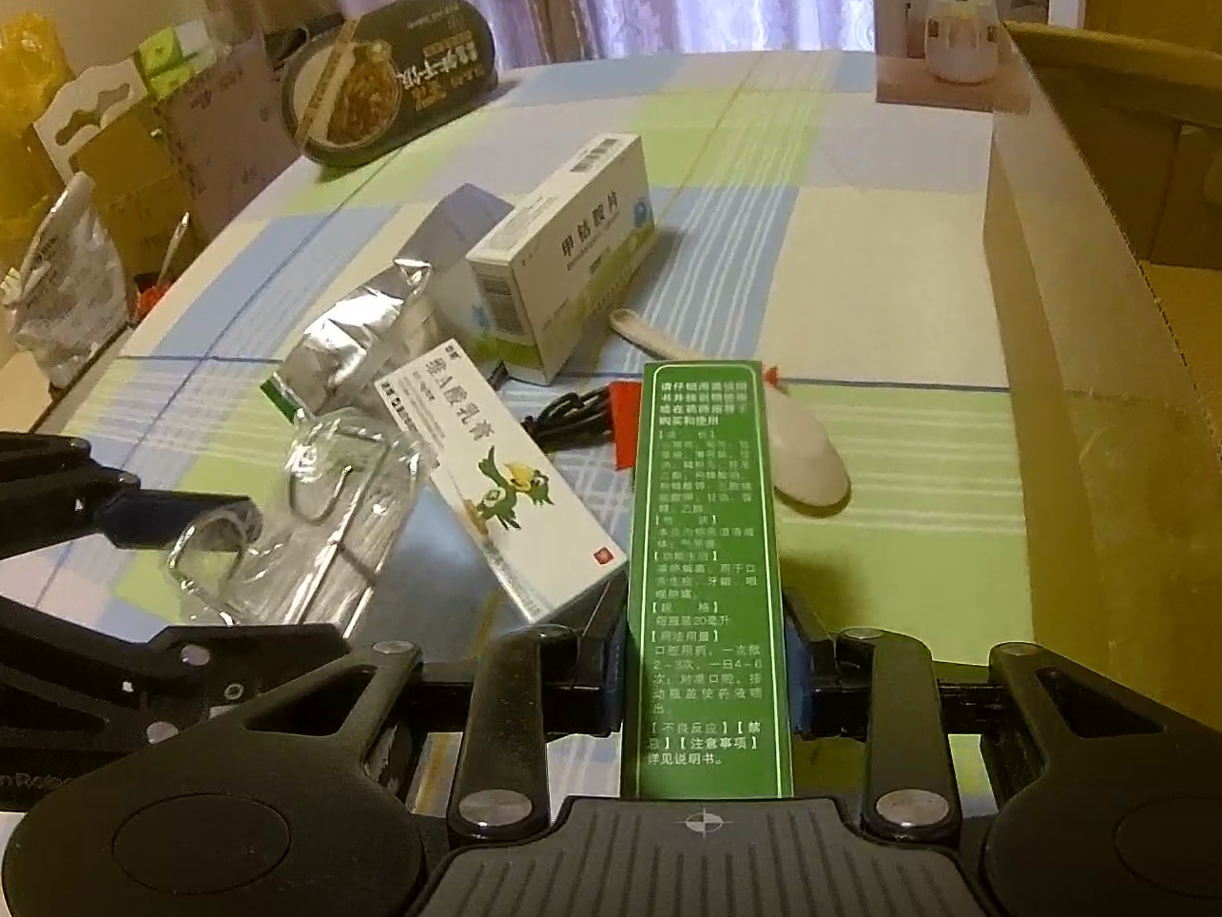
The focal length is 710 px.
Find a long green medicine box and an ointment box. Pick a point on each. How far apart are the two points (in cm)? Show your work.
Long green medicine box: at (705, 517), depth ≈ 13.4 cm
Ointment box: at (496, 478), depth ≈ 24.0 cm
Gap across the image ≈ 7.1 cm
Depth gap = 24.0 - 13.4 = 10.6 cm
Distance = √(gap across the image² + depth gap²) = √(7.1² + 10.6²) = 12.8 cm
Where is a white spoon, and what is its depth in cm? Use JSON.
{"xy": [799, 448], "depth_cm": 26.3}
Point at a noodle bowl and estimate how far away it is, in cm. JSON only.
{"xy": [390, 77], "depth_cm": 52.3}
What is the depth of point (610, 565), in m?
0.224
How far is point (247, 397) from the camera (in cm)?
35.2
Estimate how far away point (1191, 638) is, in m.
0.096
